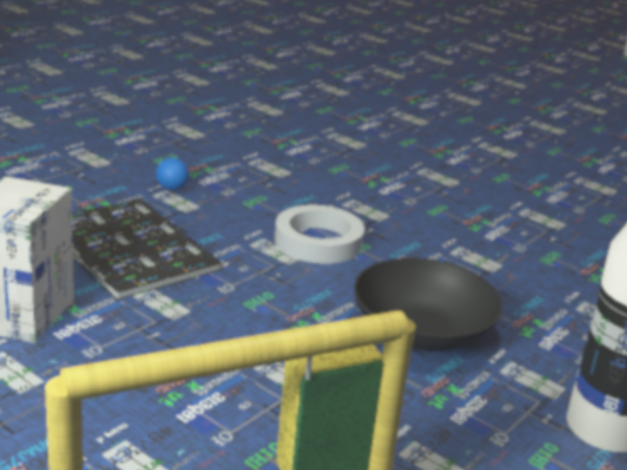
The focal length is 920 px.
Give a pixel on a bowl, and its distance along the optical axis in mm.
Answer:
(430, 300), 1029 mm

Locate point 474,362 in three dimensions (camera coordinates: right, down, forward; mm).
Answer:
(166, 131, 943)

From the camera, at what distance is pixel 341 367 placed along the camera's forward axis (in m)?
0.662

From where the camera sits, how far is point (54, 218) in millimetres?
903

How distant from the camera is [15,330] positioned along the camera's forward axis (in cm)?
91.1

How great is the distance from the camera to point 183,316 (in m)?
0.975

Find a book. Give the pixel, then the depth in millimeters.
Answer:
[136, 250], 1072 millimeters

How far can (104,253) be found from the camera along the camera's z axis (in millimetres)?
1059

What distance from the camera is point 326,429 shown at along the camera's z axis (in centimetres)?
67.7

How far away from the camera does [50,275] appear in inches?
36.21

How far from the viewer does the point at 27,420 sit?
813 mm
